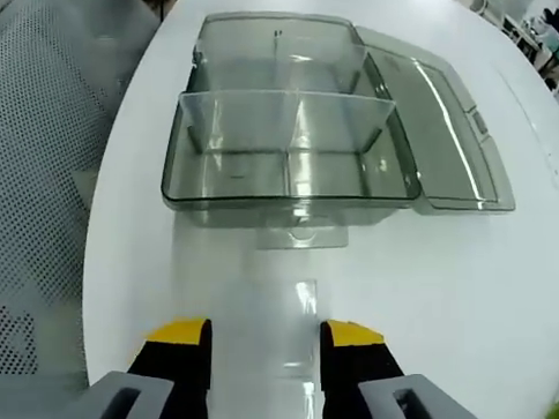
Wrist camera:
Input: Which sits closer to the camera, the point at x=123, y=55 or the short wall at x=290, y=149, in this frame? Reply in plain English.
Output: The nearer one is the short wall at x=290, y=149.
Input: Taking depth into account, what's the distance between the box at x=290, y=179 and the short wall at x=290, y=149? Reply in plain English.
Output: It comes to 0.022 m.
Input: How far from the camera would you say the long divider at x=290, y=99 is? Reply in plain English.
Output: The long divider at x=290, y=99 sits about 0.111 m away.
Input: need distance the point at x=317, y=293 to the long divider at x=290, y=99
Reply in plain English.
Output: Around 0.102 m, point to point.
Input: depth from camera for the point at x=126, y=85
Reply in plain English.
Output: I'd estimate 0.193 m.
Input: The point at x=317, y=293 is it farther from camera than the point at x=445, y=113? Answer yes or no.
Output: No.
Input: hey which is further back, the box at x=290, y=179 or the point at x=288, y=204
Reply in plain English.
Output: The box at x=290, y=179 is further away.
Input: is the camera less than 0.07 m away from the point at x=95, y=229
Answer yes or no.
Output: No.
